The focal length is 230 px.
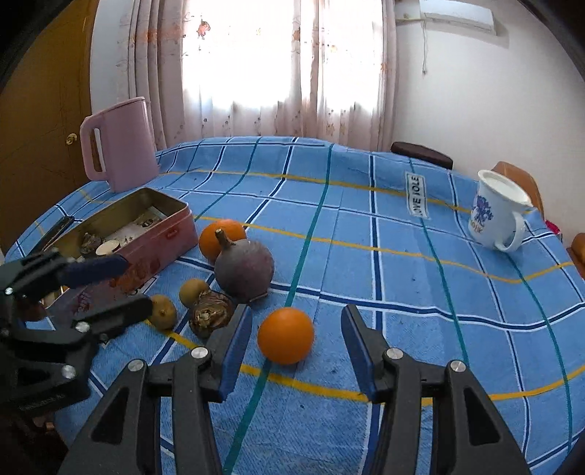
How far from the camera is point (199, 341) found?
14.8 cm

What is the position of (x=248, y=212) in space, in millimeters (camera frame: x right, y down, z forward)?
(-63, -52, 294)

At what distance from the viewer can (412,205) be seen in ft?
1.062

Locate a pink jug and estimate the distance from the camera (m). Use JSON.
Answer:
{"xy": [119, 146], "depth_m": 0.343}

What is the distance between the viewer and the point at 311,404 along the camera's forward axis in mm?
115

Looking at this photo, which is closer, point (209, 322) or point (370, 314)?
point (209, 322)

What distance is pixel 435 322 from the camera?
15.3 cm

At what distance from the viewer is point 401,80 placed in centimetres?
167.2

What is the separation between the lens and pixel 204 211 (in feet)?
0.985

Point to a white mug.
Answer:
(499, 216)

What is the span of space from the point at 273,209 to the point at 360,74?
6.474 feet

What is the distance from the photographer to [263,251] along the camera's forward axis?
17.3cm

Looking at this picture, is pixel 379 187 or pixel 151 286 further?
pixel 379 187

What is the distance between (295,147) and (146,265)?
33.3 cm

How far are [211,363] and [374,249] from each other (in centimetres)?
20.6

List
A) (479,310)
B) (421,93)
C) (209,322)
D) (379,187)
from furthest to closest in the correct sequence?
(421,93)
(379,187)
(479,310)
(209,322)

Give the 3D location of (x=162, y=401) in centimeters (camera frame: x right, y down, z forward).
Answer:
(-8.8, 10.0, 10.4)

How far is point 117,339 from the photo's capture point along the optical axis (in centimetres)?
13.5

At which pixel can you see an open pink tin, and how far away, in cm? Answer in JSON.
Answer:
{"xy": [154, 241], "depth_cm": 19.0}

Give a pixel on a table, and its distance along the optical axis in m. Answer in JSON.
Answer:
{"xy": [457, 292], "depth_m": 0.179}

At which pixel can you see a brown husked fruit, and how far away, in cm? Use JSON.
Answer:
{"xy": [211, 312], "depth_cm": 14.1}

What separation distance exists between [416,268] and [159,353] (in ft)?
0.808

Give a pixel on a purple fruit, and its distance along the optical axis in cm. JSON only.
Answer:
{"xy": [244, 272], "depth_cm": 16.0}
